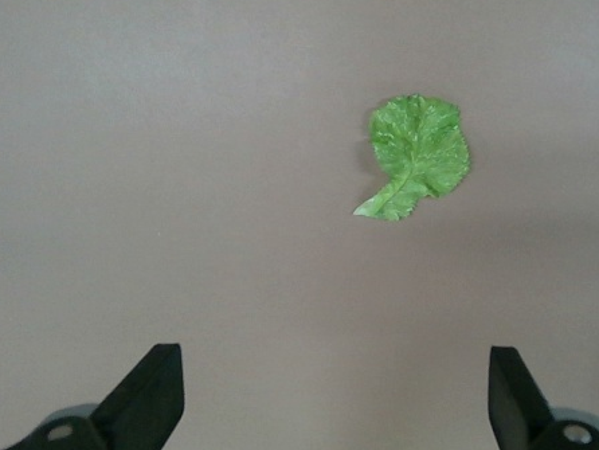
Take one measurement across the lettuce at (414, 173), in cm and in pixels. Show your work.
Real size ≈ 14.3 cm
Endpoints: (407, 215), (427, 98)
Size in the image = √((427 − 407)² + (215 − 98)²) = 119 px
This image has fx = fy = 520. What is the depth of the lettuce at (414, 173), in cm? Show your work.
Depth = focal length × real size ÷ size in the image = 520 × 14.3 ÷ 119 = 62.5 cm
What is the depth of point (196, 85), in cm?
61.1
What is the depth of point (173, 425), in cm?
14.4
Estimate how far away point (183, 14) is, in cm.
59.8
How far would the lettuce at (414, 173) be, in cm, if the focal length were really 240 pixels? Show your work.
Depth = focal length × real size ÷ size in the image = 240 × 14.3 ÷ 119 = 28.8 cm
